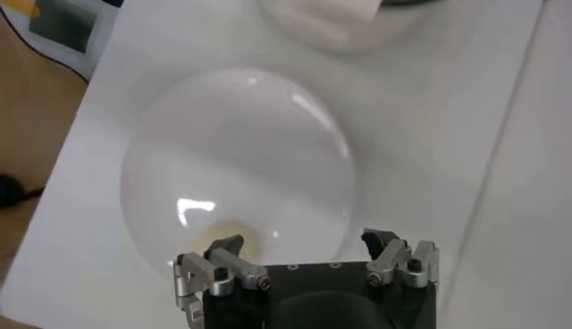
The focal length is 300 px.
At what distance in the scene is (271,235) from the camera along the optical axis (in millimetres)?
421

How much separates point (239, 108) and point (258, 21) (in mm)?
132

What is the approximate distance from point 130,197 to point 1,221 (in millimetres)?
1071

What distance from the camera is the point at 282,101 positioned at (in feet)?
1.35

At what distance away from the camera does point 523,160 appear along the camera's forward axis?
48.2cm

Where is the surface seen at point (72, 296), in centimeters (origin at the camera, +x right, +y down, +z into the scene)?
(-28.5, 16.7, 38.5)

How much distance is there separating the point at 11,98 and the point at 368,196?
1.29 metres

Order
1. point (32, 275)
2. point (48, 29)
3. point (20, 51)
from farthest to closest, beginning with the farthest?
1. point (20, 51)
2. point (48, 29)
3. point (32, 275)

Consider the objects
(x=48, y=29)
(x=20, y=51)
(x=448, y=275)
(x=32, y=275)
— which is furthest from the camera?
(x=20, y=51)

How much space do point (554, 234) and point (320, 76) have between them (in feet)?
1.56

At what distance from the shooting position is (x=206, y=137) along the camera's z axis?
405 millimetres

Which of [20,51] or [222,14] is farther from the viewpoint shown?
[20,51]

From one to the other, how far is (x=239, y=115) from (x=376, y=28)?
0.25 m

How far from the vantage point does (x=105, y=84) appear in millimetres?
385

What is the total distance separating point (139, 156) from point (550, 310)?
0.69 meters

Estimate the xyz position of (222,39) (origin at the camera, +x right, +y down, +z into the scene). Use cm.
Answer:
(-9.3, -18.3, 41.3)

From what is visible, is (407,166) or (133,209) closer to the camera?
(133,209)

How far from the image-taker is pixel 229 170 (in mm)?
412

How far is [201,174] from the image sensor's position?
40.6 centimetres

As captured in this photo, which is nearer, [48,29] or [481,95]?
[481,95]

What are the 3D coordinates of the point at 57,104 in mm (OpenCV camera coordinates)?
(-840, -240, 1059)

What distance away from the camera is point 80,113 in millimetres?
380

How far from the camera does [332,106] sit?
43.9 cm
